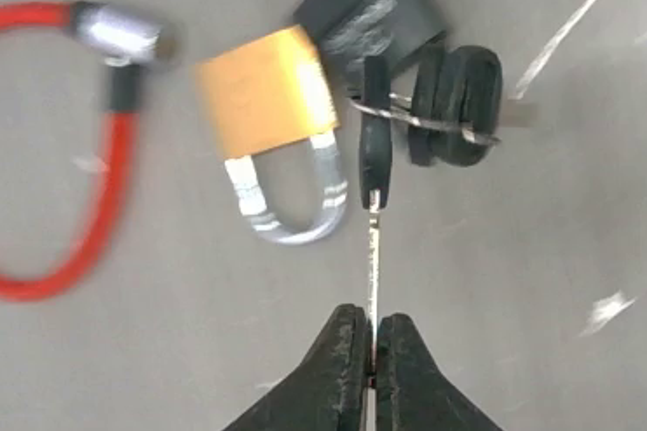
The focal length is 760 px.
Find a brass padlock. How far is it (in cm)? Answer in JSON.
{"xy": [265, 93], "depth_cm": 35.4}
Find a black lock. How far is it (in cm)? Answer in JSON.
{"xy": [368, 14], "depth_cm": 31.1}
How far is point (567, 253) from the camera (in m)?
0.33
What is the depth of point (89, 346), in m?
0.47
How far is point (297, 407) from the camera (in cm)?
9.3
